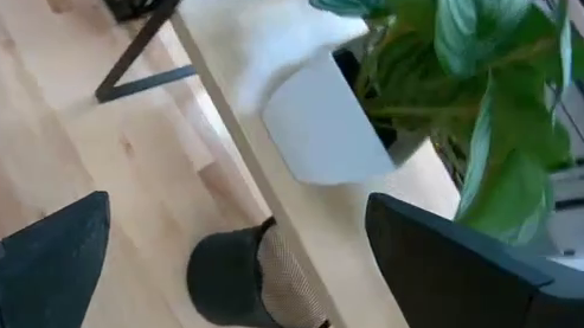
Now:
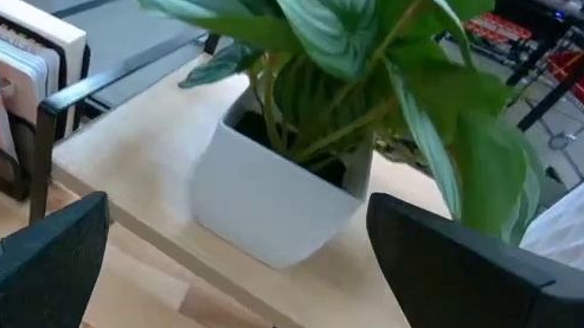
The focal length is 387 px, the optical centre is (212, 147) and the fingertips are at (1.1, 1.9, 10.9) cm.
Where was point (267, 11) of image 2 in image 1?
out of view
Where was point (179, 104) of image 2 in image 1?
[293, 15]
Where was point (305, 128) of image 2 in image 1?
[387, 92]
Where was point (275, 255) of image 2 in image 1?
[303, 169]
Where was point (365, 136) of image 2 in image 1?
[429, 124]
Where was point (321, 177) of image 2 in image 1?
[378, 135]
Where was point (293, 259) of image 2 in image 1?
[313, 180]
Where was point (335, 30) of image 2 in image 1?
[468, 30]
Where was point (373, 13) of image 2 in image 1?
[509, 32]
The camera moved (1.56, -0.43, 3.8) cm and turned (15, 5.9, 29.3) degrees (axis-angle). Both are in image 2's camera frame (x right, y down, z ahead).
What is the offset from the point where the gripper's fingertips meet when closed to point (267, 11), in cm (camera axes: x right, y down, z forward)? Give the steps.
Match in image 1: out of view, so can't triangulate
Depth ≈ 14.4 cm
Right of the camera = (x - centre x) × depth / focal length = (267 - 212) × 14.4 / 387 = 2.0 cm
Down from the camera = (y - centre y) × depth / focal length = (11 - 147) × 14.4 / 387 = -5.1 cm
Offset = (right, down, depth) - fingertips = (2.0, -5.1, 14.4) - (1.1, 1.9, 10.9) = (0.9, -7.0, 3.5) cm
Is that point where the fingertips would close? no
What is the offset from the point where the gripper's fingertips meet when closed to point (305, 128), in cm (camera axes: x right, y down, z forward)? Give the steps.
Match in image 1: (387, 92)
Lens distortion: small, but the shift is too small to rely on once the turn is undone
Depth ≈ 19.1 cm
Right of the camera = (x - centre x) × depth / focal length = (305 - 212) × 19.1 / 387 = 4.6 cm
Down from the camera = (y - centre y) × depth / focal length = (128 - 147) × 19.1 / 387 = -0.9 cm
Offset = (right, down, depth) - fingertips = (4.6, -0.9, 19.1) - (1.1, 1.9, 10.9) = (3.5, -2.8, 8.2) cm
Is that point where the fingertips would close? no
